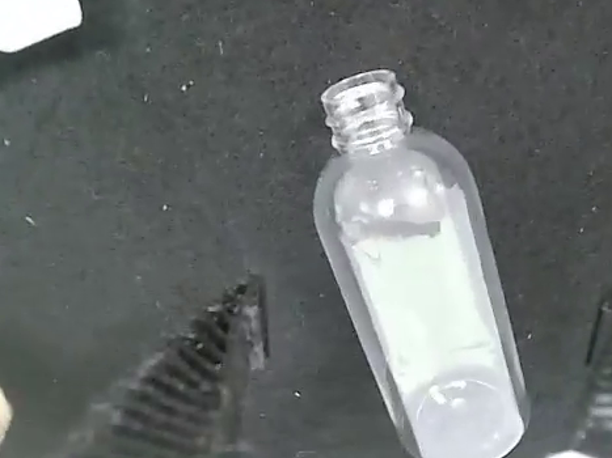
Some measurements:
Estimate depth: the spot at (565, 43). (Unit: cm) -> 16.1 cm
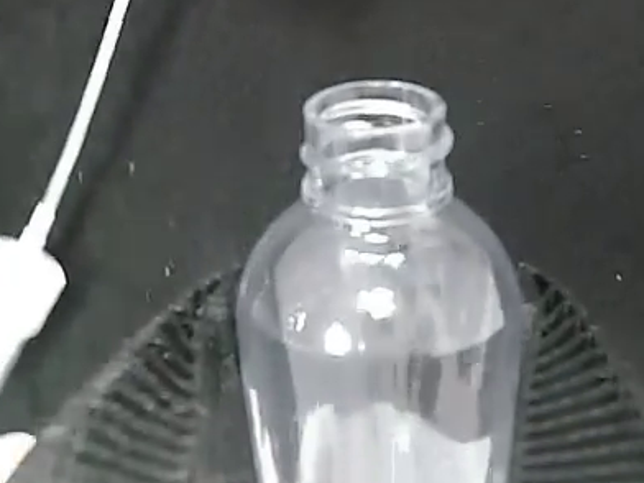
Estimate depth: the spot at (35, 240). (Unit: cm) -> 21.8 cm
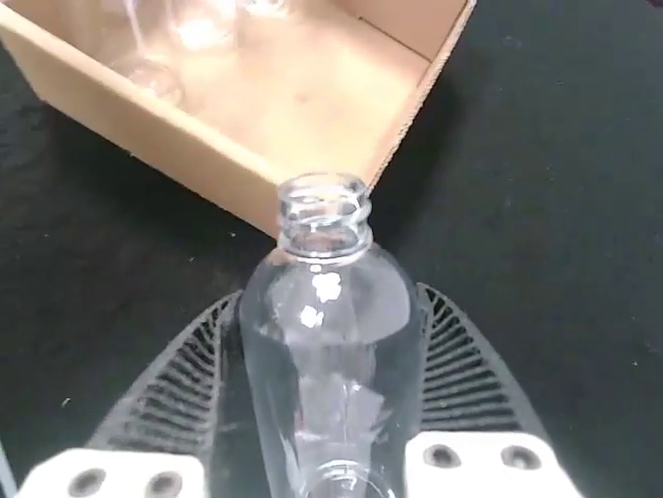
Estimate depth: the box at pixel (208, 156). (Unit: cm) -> 17.9 cm
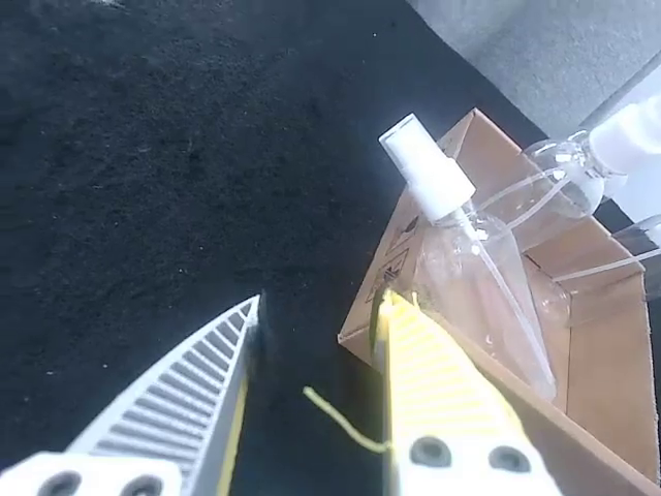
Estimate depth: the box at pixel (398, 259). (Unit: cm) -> 20.9 cm
